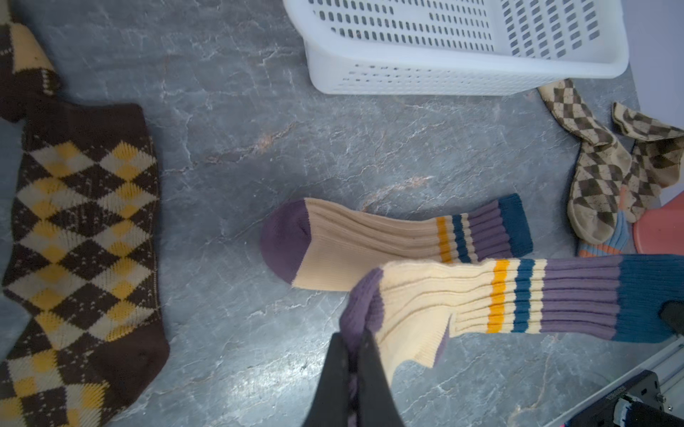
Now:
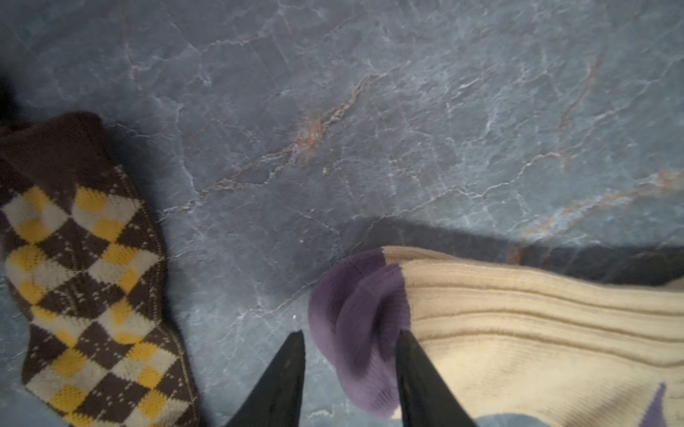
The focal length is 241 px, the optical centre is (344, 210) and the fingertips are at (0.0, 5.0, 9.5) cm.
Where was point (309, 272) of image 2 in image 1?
[257, 214]
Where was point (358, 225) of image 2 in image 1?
[287, 189]
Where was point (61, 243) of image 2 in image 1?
[82, 179]
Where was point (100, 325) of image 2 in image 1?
[94, 242]
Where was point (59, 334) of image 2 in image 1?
[45, 252]
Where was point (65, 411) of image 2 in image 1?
[42, 309]
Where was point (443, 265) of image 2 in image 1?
[334, 208]
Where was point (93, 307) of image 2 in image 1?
[90, 229]
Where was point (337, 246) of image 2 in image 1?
[275, 199]
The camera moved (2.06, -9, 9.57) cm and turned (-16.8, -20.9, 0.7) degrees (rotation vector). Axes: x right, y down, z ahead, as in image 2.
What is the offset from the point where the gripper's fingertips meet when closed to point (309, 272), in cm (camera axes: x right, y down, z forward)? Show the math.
In image 1: (257, 214)
Lens distortion: small
Without the rotation = (257, 214) rotated by (16.8, 20.9, -0.7) degrees = (347, 143)
Disparity in y = 143 - 272 = -129 px
Pixels from centre = 143 - 210 = -67 px
Depth = (focal length * move down - pixels from centre * move ahead) / disparity = (241 * (-9) - (-67) * 9.57) / (-129) = (-2169 - (-641.19)) / (-129) = -1527.81 / (-129) = 11.8 cm
Right of the camera ≈ -1.8 cm
Down from the camera ≈ 2.9 cm
Offset = (right, down, depth) - fingertips = (-1.8, 2.9, 11.8) - (0.0, 5.0, 9.5) = (-1.8, -2.1, 2.3) cm
Between the fingers? no
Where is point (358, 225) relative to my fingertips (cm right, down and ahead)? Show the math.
In image 1: (287, 189)
Lens distortion: small
Without the rotation = (287, 189) rotated by (16.8, 20.9, -0.7) degrees = (375, 114)
Disparity in y = 114 - 225 = -111 px
Pixels from centre = 114 - 210 = -96 px
Depth = (focal length * move down - pixels from centre * move ahead) / disparity = (241 * (-9) - (-96) * 9.57) / (-111) = (-2169 - (-918.72)) / (-111) = -1250.28 / (-111) = 11.3 cm
Right of the camera = (x - centre x) * depth / focal length = (358 - 344) * 11.3 / 241 = 0.7 cm
Down from the camera = (y - centre y) * depth / focal length = (225 - 210) * 11.3 / 241 = 0.7 cm
Offset = (right, down, depth) - fingertips = (0.7, 0.7, 11.3) - (0.0, 5.0, 9.5) = (0.7, -4.3, 1.8) cm
Between the fingers? no
